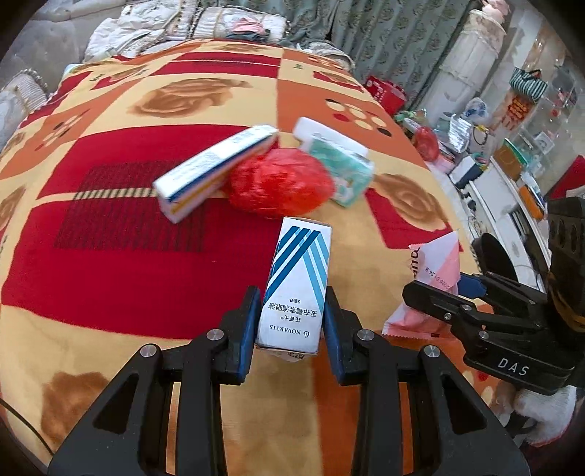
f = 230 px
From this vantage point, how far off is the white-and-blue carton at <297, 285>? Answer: Maybe 0.106 meters.
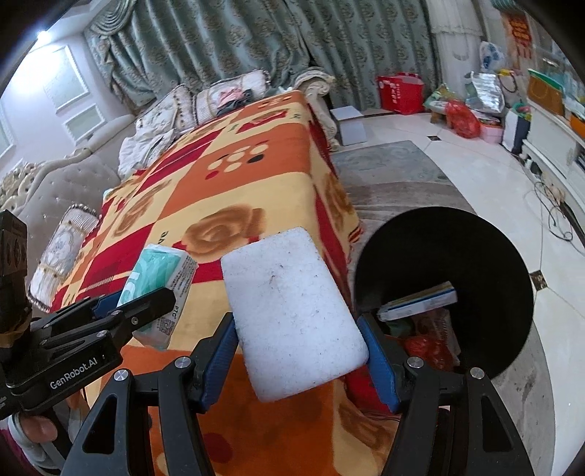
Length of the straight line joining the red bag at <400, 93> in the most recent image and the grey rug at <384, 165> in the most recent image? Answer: Just about 0.964 meters.
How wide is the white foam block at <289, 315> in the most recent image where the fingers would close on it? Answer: It's about 0.054 meters across.
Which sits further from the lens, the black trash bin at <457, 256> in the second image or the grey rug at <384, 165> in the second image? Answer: The grey rug is further.
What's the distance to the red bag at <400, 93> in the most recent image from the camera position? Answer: Around 1.319 meters.
